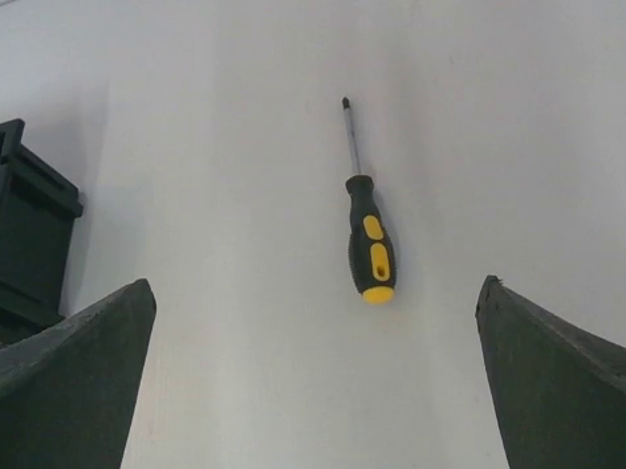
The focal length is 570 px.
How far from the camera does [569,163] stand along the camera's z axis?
31.8 centimetres

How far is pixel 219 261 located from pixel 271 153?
8.1 centimetres

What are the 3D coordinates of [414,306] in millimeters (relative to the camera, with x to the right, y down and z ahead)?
(55, 39, 312)

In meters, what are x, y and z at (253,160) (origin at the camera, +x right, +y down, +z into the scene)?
(-0.040, -0.050, 0.386)

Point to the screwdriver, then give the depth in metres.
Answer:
(366, 229), 0.320 metres

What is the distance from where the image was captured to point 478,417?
27.9cm

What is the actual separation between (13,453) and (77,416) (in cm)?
2.1

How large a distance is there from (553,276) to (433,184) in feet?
0.28

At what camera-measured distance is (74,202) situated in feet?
1.35

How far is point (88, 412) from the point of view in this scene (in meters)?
0.11

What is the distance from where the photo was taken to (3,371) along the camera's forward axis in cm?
8.8

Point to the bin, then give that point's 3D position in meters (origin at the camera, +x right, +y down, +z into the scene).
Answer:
[25, 243], at (-0.182, 0.005, 0.364)

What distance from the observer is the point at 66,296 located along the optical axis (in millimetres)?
385

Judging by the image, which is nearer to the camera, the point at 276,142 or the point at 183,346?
the point at 183,346

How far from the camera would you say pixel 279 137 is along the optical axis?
1.273 ft

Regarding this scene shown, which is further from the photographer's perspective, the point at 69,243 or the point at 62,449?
the point at 69,243

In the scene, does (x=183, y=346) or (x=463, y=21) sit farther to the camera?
(x=463, y=21)

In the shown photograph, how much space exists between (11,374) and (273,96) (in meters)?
0.34

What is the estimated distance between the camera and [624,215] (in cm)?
29.7
